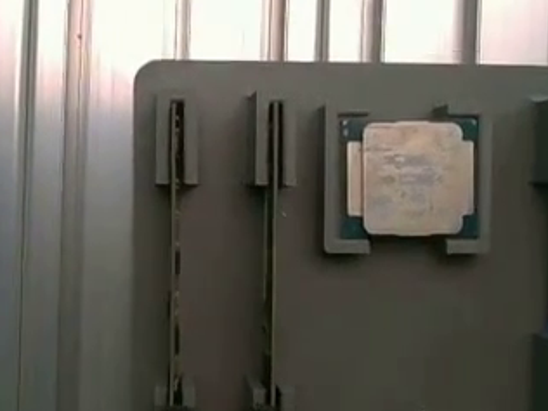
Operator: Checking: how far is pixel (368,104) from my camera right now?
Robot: Roughly 11.0 in
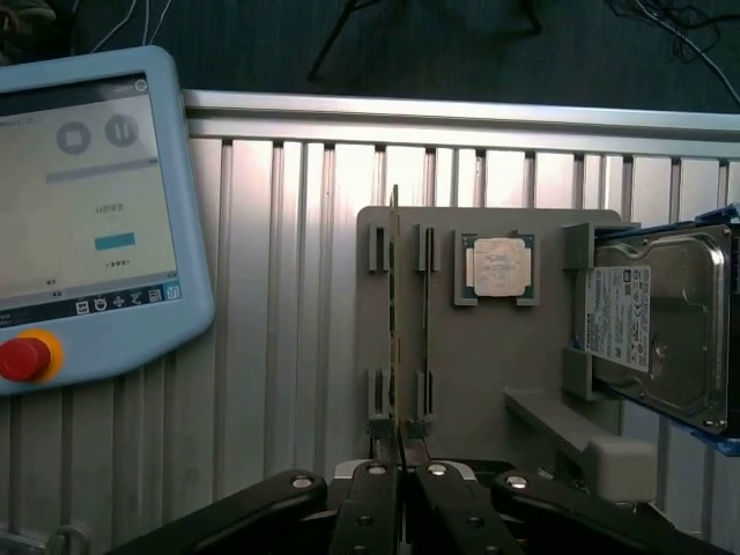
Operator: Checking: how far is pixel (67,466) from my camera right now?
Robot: Roughly 13.9 in
